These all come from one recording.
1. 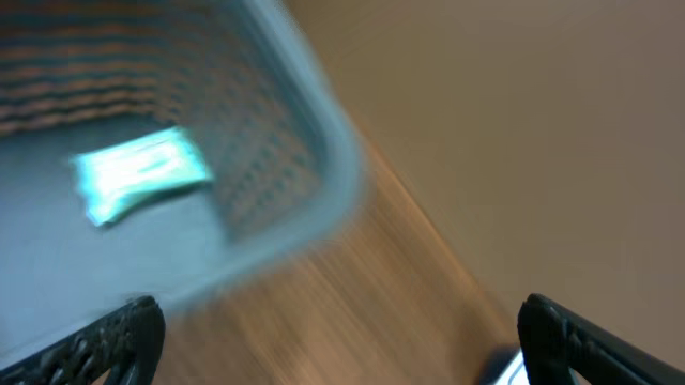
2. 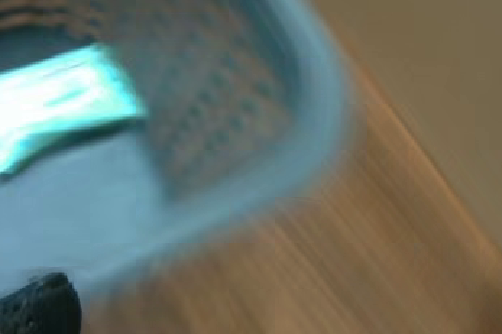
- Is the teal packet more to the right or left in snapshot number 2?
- left
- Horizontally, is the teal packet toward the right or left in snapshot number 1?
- left
